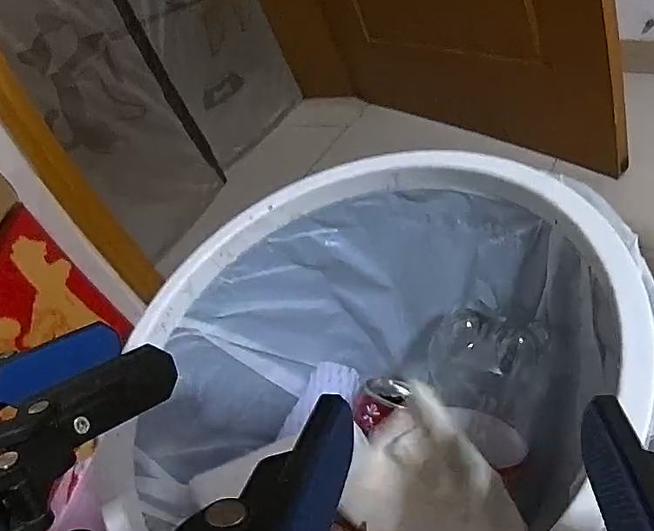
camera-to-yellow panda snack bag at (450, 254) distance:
Not in view
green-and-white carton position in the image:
Not in the image
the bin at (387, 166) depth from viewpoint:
273 millimetres
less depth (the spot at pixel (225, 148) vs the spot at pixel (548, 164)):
The spot at pixel (548, 164)
